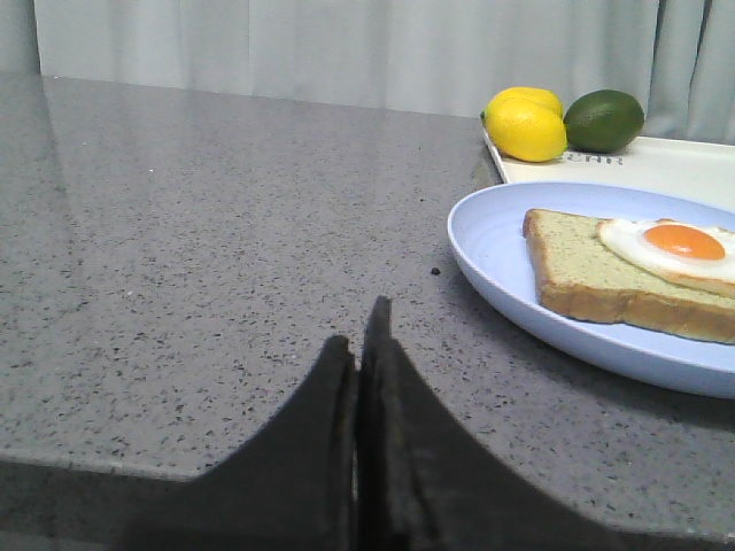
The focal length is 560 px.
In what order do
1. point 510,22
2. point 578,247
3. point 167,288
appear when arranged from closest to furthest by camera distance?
point 167,288 < point 578,247 < point 510,22

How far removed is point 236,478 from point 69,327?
22.8 cm

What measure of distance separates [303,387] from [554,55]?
2.354ft

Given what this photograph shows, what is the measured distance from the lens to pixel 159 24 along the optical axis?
2.395 ft

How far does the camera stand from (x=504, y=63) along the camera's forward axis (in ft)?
2.372

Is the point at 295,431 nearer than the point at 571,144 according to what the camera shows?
Yes

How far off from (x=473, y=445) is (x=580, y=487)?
0.463ft

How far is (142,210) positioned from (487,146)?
14.79 inches

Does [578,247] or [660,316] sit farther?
[578,247]

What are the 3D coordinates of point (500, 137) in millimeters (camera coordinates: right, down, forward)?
(128, -109, 547)

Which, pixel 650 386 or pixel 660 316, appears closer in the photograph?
pixel 650 386

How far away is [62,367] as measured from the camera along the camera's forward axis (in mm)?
233

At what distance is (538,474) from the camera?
0.198 meters

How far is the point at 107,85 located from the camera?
0.754m

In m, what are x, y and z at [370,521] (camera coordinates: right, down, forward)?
(0.000, 0.042, 0.087)

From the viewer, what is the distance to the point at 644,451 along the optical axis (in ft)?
0.698

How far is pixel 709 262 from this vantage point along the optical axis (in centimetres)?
29.3

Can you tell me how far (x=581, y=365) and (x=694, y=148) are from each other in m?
0.500

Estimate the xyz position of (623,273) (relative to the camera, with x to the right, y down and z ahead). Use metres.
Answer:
(0.131, 0.012, 0.293)

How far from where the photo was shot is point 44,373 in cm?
22.9

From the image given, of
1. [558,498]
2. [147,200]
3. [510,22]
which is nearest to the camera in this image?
[558,498]

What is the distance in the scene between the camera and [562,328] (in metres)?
0.239
